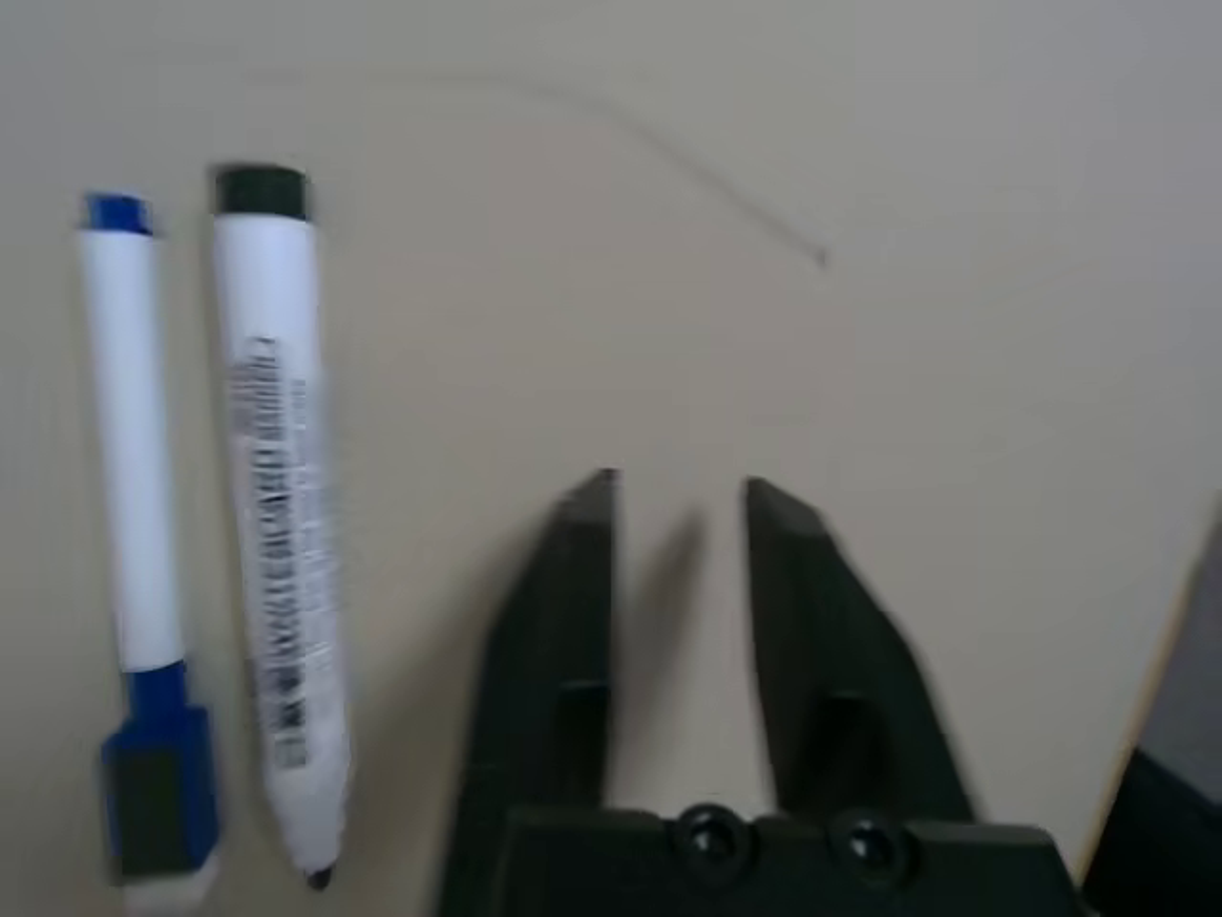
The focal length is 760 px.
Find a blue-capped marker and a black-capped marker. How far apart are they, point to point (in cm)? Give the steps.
Blue-capped marker: pixel (136, 553), depth ≈ 12.1 cm
Black-capped marker: pixel (279, 518), depth ≈ 12.4 cm
Difference across the image ≈ 2.3 cm
Depth difference = 12.4 - 12.1 = 0.3 cm
Distance = √(difference across the image² + depth difference²) = √(2.3² + 0.3²) = 2.3 cm
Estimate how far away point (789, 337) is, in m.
0.138
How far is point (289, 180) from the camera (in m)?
0.120
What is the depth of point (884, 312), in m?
0.141
